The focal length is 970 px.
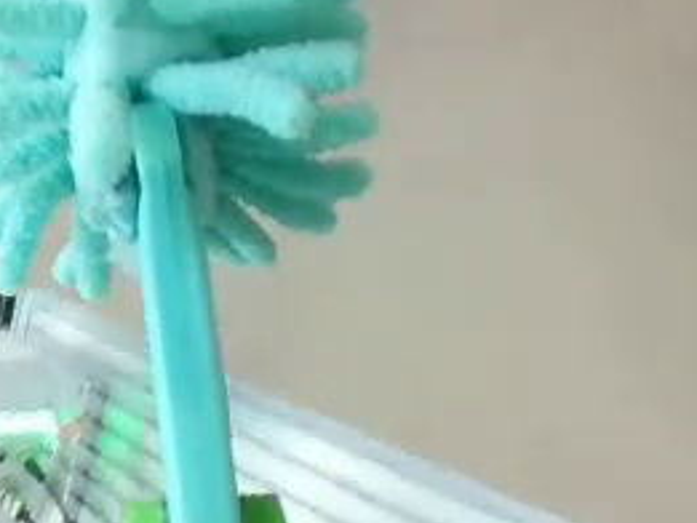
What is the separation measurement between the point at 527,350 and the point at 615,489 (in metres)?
0.090

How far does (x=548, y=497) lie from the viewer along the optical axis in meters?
0.473

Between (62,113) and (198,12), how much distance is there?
0.029m

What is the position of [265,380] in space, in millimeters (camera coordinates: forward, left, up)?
(678, 57, -83)

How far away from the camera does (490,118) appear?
1.793 feet

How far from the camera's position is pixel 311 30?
156 mm

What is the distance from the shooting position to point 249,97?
0.143 meters

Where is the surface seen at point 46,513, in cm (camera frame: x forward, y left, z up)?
(93.1, 30.0, -25.8)

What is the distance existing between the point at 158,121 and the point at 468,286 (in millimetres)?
409

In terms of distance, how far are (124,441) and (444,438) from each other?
431 mm

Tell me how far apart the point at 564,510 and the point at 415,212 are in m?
0.206

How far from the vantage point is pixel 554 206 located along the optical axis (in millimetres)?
500

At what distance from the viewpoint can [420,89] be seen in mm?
598

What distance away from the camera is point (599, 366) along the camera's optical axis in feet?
1.519

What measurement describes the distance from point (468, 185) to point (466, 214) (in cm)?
1.7

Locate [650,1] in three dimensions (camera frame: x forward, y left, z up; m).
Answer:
(0.463, -0.154, 0.128)

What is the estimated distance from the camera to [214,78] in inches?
5.66

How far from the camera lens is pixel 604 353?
1.511 ft
